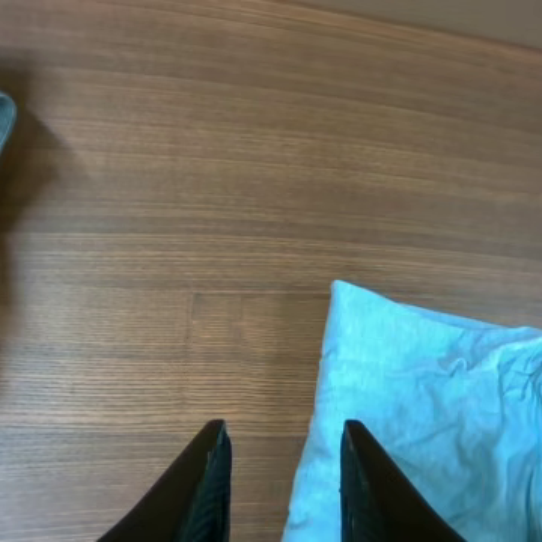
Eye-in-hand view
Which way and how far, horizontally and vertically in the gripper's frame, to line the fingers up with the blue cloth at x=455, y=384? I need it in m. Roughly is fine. 0.13 metres to the right / 0.17 metres down
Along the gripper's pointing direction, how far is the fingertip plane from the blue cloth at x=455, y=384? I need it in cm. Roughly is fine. roughly 22 centimetres
